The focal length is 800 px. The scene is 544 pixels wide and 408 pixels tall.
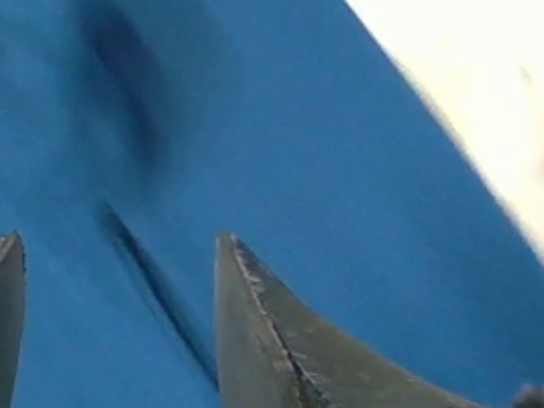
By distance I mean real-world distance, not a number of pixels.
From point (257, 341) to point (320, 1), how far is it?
0.652 ft

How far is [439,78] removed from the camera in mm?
277

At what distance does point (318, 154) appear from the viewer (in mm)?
280

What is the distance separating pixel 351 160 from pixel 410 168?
19 mm

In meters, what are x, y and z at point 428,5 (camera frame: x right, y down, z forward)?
(0.052, -0.067, 0.276)

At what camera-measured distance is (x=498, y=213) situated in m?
0.273

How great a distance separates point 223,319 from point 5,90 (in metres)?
0.188

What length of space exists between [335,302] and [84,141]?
0.105 meters

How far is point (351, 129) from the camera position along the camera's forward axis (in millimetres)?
278

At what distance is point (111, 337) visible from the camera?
0.293m

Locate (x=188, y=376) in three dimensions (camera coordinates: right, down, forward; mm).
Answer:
(-30, 62, 290)

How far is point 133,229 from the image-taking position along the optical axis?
0.942 ft

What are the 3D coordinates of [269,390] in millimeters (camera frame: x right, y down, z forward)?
(0, 20, 87)

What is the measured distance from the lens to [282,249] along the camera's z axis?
0.931 ft

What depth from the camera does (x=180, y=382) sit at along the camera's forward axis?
0.291 m

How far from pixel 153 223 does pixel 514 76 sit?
0.131 metres

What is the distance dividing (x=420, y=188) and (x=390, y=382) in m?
0.194

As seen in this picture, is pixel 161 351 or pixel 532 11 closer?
pixel 532 11

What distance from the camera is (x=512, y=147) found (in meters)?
0.274
